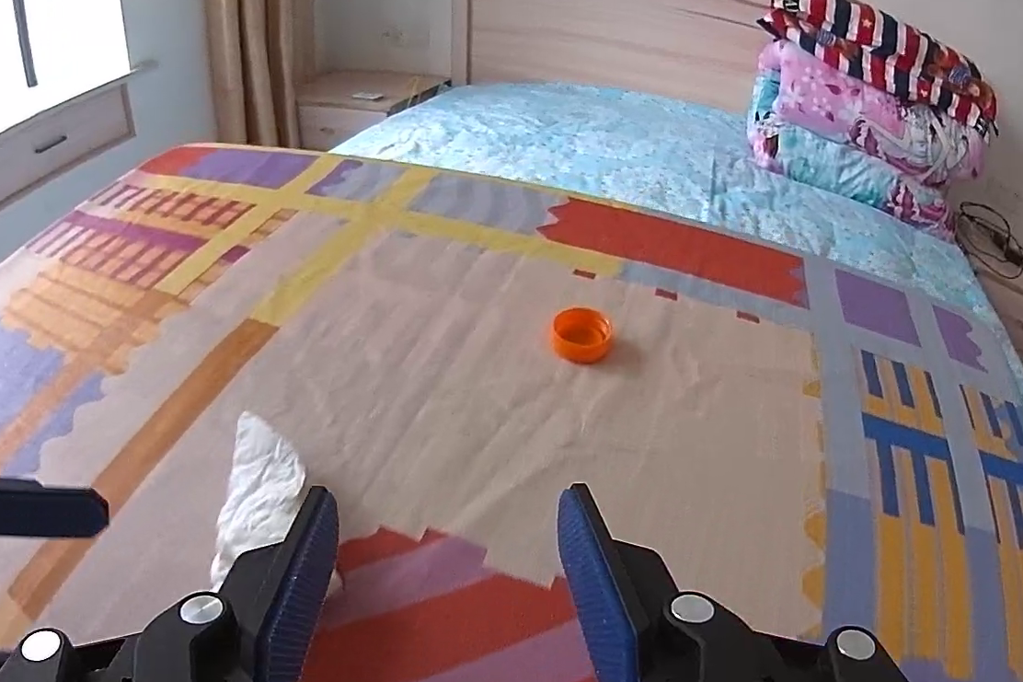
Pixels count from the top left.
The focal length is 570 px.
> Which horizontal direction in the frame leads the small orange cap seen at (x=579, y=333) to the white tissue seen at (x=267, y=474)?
Left
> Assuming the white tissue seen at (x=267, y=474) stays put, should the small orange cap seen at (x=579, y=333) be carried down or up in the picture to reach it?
Down
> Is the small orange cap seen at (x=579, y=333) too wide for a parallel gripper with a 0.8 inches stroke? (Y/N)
Y
